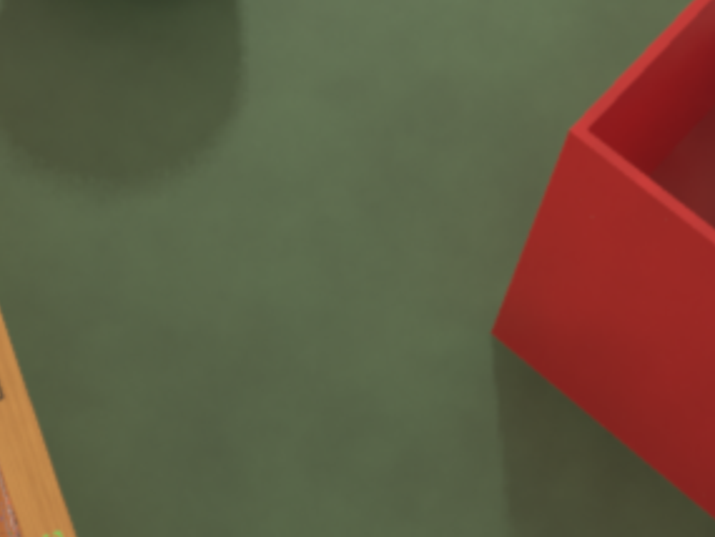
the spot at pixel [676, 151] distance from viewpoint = 107.2 cm
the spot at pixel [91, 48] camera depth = 107.0 cm
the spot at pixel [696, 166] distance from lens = 106.9 cm
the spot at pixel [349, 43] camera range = 108.5 cm
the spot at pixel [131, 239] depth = 102.8 cm
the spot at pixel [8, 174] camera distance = 103.7 cm
